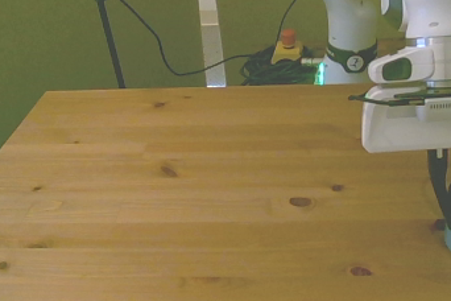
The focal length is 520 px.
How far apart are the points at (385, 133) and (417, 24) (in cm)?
12.5
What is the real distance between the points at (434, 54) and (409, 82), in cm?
3.9
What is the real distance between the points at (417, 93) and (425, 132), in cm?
4.8
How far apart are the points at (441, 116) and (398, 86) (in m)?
0.060
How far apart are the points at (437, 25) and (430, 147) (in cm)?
13.9
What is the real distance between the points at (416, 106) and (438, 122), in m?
0.030
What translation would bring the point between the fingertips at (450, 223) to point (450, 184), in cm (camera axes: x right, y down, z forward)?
-0.7, -4.9, -2.0
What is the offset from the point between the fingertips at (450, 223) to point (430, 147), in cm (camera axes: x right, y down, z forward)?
-3.1, -9.2, -2.4
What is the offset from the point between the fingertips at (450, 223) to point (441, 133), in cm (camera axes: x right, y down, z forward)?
-2.3, -10.7, -3.6
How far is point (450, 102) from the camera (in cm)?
57.2
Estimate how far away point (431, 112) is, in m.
0.575
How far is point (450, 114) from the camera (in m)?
0.572
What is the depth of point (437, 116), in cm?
57.5
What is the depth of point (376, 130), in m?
0.586
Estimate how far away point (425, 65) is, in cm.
54.6
